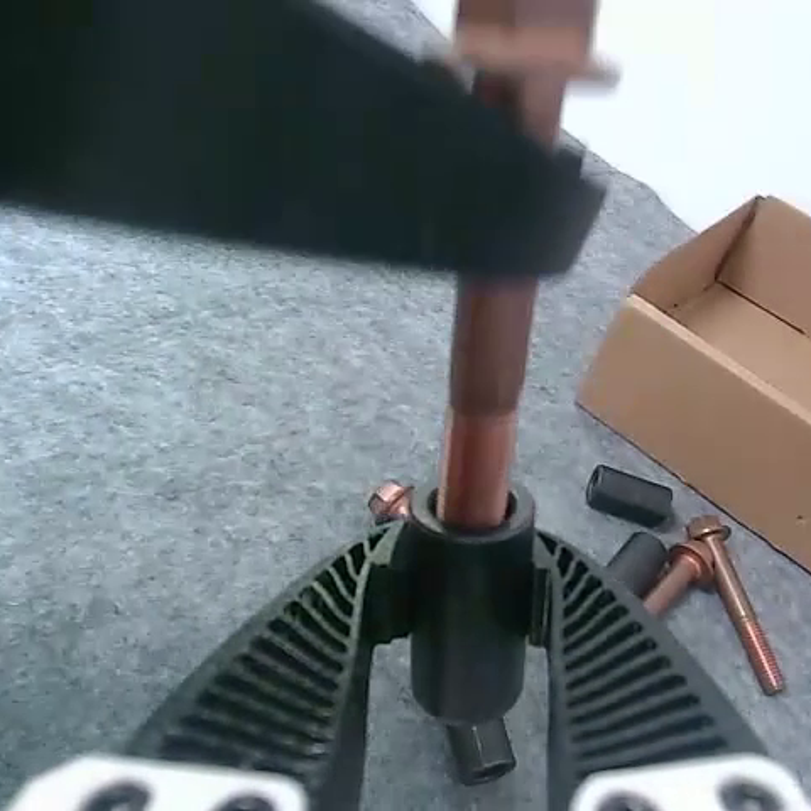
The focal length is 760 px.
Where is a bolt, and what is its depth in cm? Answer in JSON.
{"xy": [707, 527], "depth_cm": 32.6}
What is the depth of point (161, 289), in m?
0.348
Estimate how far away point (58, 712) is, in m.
0.221
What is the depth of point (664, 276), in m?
0.392
